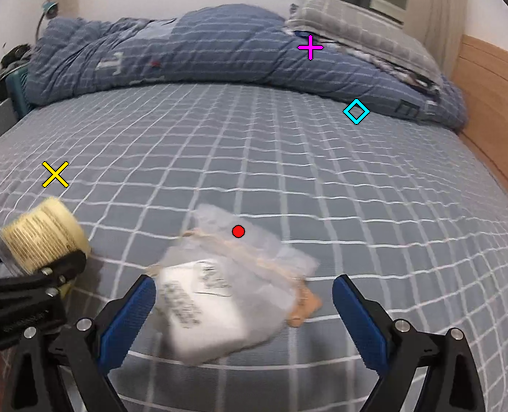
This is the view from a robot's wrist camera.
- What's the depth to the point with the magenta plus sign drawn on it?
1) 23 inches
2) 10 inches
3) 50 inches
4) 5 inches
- 1
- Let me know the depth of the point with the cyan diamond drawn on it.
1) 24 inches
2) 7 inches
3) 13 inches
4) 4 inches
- 1
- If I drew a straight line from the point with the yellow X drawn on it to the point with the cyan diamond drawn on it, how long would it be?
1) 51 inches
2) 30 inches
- 2
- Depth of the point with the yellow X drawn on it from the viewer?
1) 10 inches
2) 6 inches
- 1
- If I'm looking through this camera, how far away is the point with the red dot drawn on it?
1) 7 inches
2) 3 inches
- 1
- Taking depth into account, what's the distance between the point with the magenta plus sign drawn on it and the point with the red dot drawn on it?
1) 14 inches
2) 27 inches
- 2
